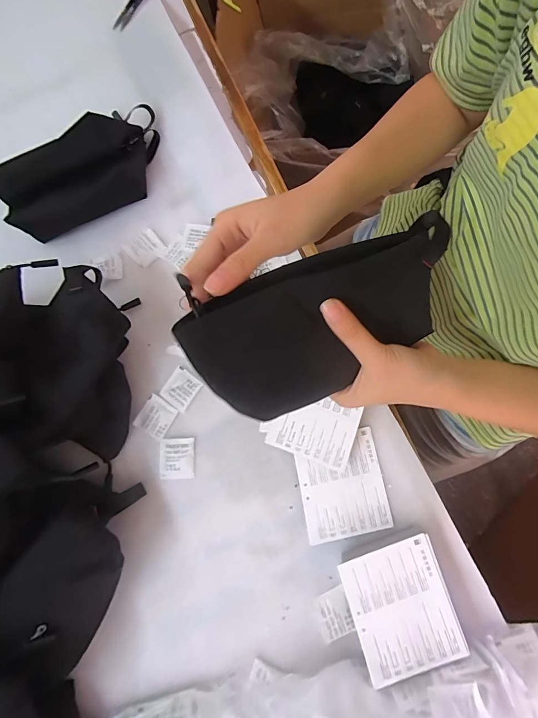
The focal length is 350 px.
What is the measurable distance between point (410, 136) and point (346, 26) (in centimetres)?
110.6

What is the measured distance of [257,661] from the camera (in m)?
0.43

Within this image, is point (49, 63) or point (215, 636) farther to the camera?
point (49, 63)

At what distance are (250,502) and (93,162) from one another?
0.45 metres

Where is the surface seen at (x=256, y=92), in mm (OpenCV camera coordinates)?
(-24, -531, 605)

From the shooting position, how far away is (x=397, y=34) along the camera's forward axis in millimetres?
738

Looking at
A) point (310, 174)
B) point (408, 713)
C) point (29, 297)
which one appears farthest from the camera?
point (310, 174)

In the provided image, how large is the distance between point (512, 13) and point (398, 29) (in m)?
0.90

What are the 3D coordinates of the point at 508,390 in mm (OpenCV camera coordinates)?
(196, 23, 268)

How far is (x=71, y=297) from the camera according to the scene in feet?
1.32

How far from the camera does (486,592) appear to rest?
0.39m

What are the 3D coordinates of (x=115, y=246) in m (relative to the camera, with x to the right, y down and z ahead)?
(-0.197, -0.158, 0.483)

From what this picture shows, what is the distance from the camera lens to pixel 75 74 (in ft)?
1.69

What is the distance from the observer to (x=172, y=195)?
0.47 m

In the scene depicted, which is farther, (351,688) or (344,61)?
(344,61)

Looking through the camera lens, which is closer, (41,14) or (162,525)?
(162,525)

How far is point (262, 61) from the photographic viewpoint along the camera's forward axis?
75.4cm

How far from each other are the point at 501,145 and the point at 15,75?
2.333 feet

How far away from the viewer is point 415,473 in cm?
40.5

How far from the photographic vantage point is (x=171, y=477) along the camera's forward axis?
454 millimetres

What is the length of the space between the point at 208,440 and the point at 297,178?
1.561ft

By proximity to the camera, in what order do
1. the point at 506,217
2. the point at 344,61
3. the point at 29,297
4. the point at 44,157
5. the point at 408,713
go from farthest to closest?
1. the point at 344,61
2. the point at 29,297
3. the point at 44,157
4. the point at 408,713
5. the point at 506,217

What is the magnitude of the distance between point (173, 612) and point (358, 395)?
0.33 metres
